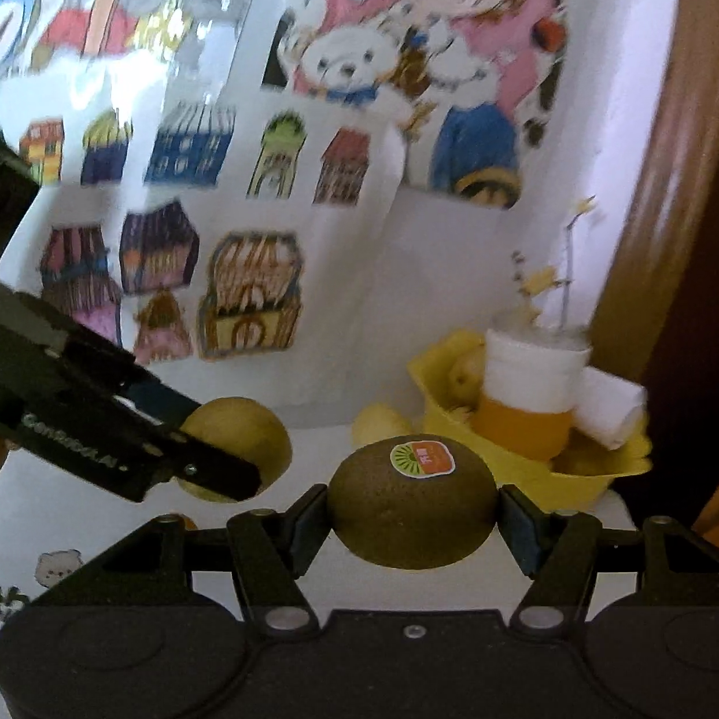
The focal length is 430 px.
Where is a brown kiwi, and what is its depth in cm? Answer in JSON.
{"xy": [395, 519], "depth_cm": 12.1}
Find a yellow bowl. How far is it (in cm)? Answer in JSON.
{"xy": [591, 464], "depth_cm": 34.8}
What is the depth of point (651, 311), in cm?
35.8
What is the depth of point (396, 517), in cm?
12.1
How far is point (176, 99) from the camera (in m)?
0.204
